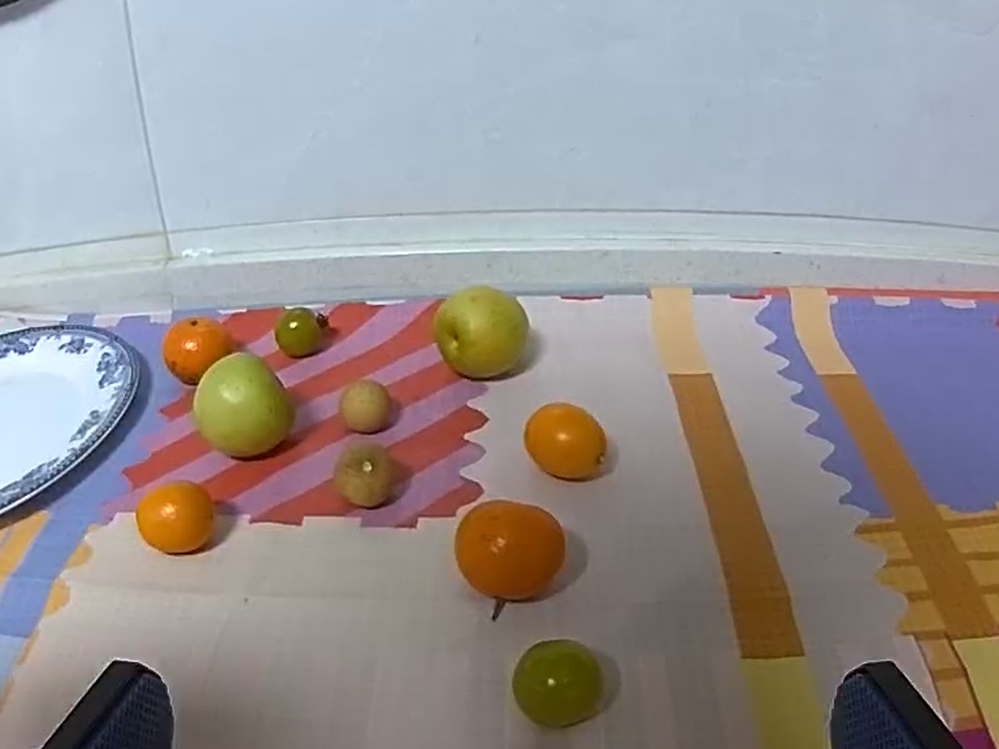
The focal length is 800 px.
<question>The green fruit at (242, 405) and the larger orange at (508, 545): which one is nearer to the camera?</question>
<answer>In the depth comparison of the green fruit at (242, 405) and the larger orange at (508, 545), the closer one is the larger orange.</answer>
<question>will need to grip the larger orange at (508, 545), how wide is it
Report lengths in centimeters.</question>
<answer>The width across the larger orange at (508, 545) works out to 4.0 cm.</answer>
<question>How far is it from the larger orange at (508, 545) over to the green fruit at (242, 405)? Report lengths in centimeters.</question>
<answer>From the larger orange at (508, 545) to the green fruit at (242, 405) it is 15.4 cm.</answer>
